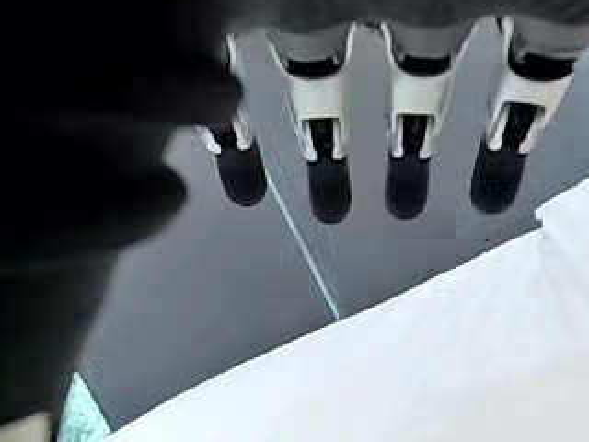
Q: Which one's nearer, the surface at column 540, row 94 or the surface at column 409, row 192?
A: The surface at column 540, row 94
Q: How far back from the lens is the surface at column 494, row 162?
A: Approx. 161 mm
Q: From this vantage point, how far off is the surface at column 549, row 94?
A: Approx. 136 mm
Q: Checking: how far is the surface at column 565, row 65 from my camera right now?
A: Approx. 120 mm
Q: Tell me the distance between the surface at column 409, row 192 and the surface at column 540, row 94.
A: Approx. 57 mm
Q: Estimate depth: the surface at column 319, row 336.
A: Approx. 863 mm
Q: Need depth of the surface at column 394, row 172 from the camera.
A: Approx. 182 mm
